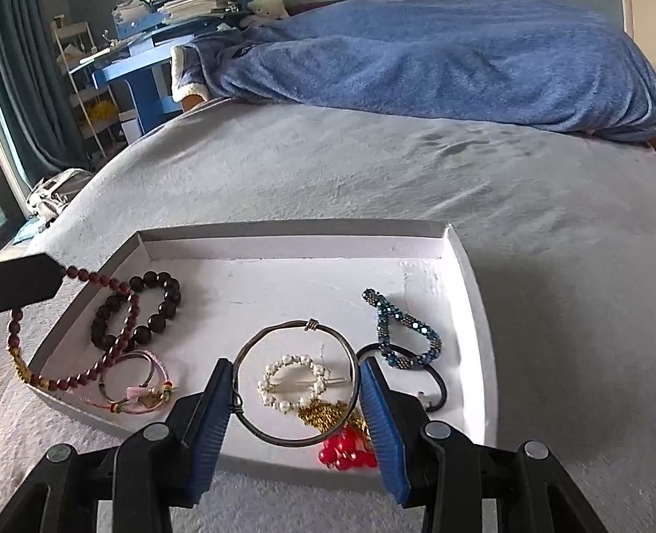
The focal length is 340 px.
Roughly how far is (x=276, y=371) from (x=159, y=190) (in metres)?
0.392

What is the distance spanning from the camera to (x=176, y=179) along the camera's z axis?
1.591ft

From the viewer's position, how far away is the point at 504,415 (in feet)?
0.542

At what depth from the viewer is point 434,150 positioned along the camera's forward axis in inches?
18.88

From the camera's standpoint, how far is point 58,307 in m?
0.267

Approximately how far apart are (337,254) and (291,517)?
20.3 centimetres

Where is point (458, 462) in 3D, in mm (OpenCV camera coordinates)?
(32, 45, 65)

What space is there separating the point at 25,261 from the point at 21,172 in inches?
77.16

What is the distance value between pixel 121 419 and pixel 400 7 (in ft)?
3.794

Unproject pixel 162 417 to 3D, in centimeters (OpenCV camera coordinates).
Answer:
(-10.2, 9.4, 17.7)

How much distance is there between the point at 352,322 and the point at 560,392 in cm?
15.3

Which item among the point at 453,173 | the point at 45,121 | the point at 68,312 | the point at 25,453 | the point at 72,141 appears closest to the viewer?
the point at 25,453

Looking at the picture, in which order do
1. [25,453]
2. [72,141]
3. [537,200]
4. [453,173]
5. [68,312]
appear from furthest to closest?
[72,141]
[453,173]
[537,200]
[68,312]
[25,453]

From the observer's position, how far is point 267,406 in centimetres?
18.5

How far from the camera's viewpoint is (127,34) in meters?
1.252

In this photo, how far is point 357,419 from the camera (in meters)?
0.168

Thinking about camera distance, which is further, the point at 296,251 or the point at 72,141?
the point at 72,141

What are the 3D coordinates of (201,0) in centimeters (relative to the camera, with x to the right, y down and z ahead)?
(-40.5, -94.1, 85.0)

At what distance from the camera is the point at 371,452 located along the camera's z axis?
15.0 centimetres

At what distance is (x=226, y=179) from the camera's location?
1.512 feet

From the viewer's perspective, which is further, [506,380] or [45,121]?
[45,121]

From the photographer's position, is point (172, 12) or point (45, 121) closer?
point (172, 12)

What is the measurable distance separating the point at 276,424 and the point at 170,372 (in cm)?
8.7
